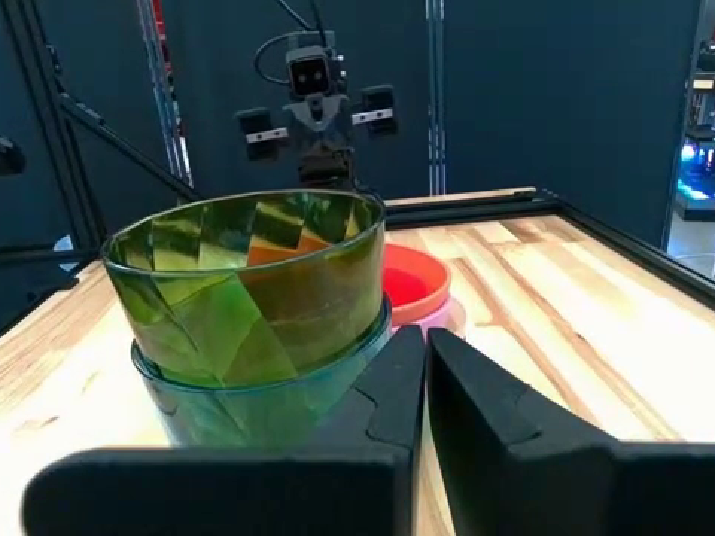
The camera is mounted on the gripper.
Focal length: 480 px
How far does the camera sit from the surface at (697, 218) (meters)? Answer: 3.13 metres.
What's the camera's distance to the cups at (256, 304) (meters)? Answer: 0.13 metres.
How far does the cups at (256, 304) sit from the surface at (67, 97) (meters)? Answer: 0.72 metres.
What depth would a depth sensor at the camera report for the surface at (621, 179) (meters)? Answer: 1.50 metres.
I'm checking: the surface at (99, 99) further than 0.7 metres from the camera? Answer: Yes.
